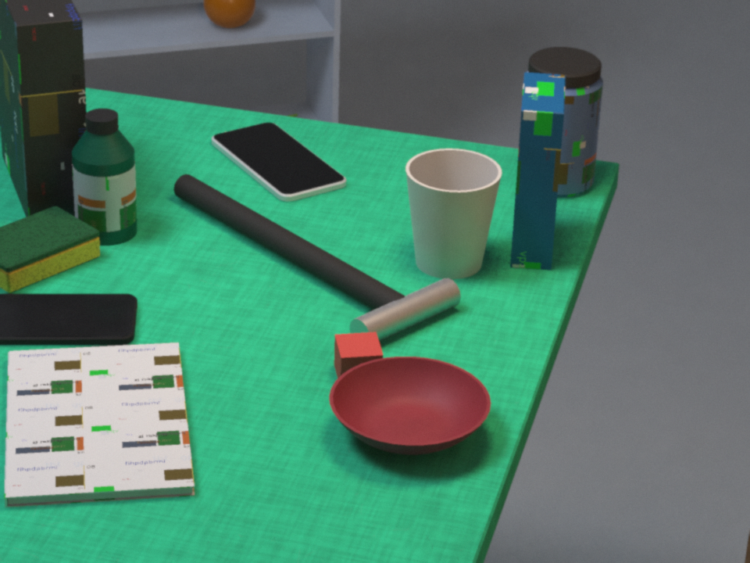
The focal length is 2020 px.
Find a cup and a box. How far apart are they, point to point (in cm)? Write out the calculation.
Cup: at (451, 209), depth ≈ 180.9 cm
Box: at (537, 170), depth ≈ 182.7 cm
Offset across the image ≈ 8.6 cm
Depth offset = 182.7 − 180.9 = 1.8 cm
Straight-line distance = √(offset across the image² + depth offset²) = √(8.6² + 1.8²) = 8.8 cm
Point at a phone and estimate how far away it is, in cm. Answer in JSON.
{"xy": [278, 162], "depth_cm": 203.6}
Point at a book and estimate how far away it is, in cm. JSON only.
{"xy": [96, 425], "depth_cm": 161.8}
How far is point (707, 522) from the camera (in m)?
2.79
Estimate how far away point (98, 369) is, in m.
1.69
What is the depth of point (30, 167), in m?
1.89
